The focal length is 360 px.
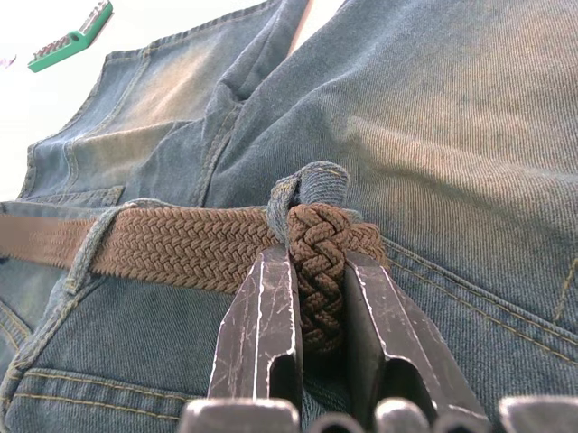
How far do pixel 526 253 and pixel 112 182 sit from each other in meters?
0.255

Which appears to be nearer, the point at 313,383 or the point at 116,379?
the point at 313,383

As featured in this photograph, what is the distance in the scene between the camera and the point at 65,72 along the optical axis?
20.39 inches

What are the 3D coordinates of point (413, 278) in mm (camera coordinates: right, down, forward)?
(42, 22, 121)

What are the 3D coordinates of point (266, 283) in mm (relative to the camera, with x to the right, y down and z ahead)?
(-5, 14, 71)

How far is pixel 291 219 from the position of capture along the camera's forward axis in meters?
0.091

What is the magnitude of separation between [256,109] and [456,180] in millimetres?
125

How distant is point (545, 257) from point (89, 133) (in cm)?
34.9

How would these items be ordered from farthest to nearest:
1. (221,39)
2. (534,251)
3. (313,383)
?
(221,39) > (534,251) > (313,383)

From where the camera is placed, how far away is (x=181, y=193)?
0.667 feet

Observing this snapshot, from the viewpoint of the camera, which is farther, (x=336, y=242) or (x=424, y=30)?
(x=424, y=30)

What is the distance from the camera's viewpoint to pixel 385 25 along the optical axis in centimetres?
22.0

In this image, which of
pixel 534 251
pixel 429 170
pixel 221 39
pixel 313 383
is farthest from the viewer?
pixel 221 39

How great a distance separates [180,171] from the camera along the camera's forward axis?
21.6 centimetres

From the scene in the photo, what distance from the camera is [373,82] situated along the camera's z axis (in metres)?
0.187

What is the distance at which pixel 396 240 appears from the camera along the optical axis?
133mm

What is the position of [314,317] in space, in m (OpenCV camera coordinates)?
(0.006, 0.023, 0.078)

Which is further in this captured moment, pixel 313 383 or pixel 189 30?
pixel 189 30

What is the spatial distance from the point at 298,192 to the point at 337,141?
2.88 inches

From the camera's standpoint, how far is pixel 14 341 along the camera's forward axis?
0.192 meters

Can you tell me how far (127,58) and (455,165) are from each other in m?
0.407

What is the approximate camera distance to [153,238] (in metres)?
0.132

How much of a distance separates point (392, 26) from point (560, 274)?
17.4 centimetres
